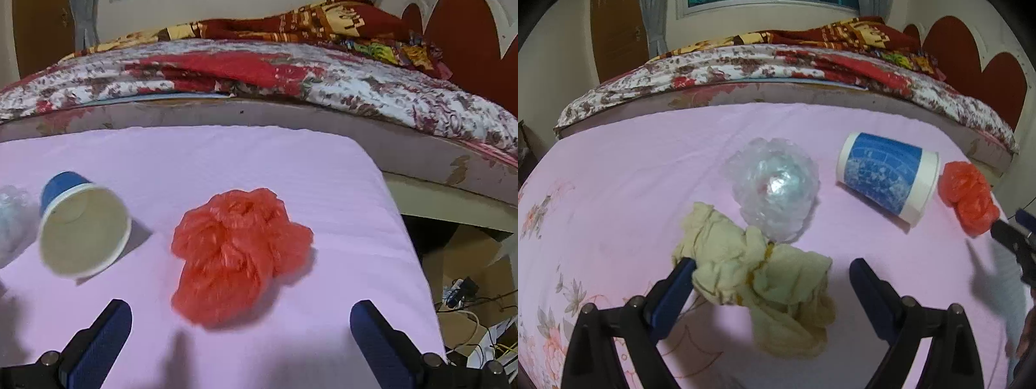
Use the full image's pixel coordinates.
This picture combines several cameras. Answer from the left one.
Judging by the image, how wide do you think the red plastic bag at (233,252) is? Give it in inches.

Best guess: 3.4 in.

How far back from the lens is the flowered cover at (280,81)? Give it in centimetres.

Maybe 36.2 cm.

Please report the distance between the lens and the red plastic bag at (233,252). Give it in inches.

About 5.6 in.

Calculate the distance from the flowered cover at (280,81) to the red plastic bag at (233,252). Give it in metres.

Straight line: 0.333 m.

